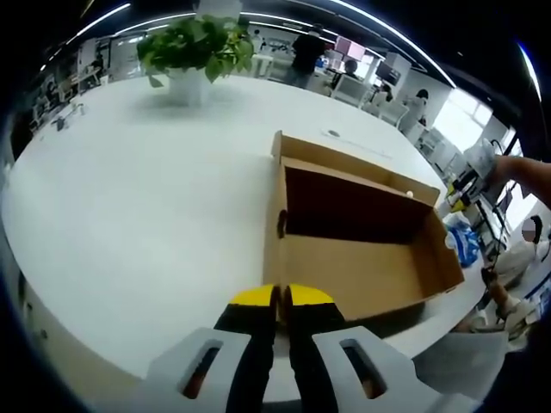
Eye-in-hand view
please estimate depth for point (351,58)
I need it in inches. Tell me briefly. Along the camera's viewing axis, point (351,58) is 90.8 inches out.
Estimate how far from the lens point (147,276) is. I need it in inches. Tell me briefly. The estimated depth of point (147,276) from the camera is 6.1 inches.
Given point (188,127) and point (135,145), return the one closer to the camera. Tell me briefly. Point (188,127) and point (135,145) differ in depth, and the closer of them is point (135,145).
how far point (188,127) from point (188,101)
I need it in inches. Tell me briefly. From point (188,127) to point (188,101) it is 6.4 inches.
